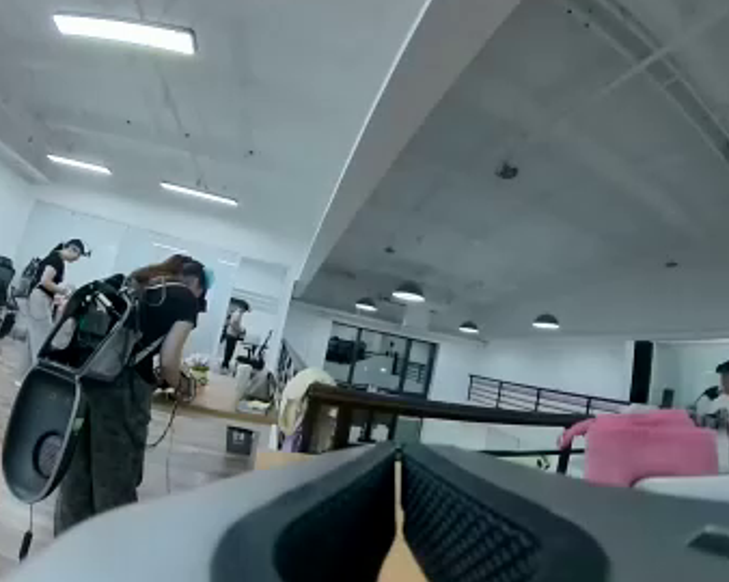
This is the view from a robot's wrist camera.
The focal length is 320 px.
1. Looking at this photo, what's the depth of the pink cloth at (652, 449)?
The depth is 0.13 metres.
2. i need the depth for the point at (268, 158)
It's roughly 4.41 metres from the lens.
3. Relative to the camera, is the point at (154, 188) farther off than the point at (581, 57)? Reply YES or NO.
YES
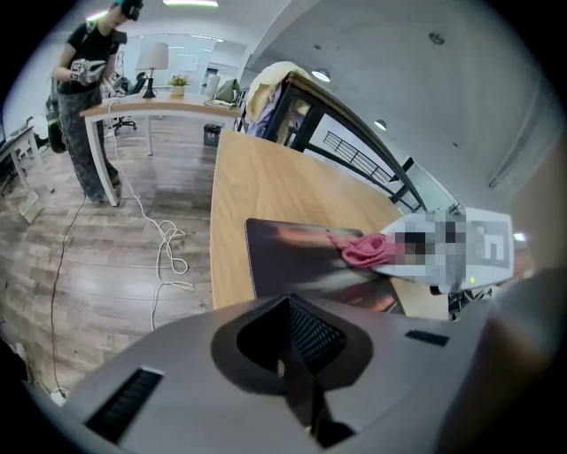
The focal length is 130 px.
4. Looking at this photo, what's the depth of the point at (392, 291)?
The depth is 0.17 metres.
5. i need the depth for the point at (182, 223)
It's roughly 0.89 metres from the lens.
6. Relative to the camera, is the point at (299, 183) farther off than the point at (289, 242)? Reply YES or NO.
YES
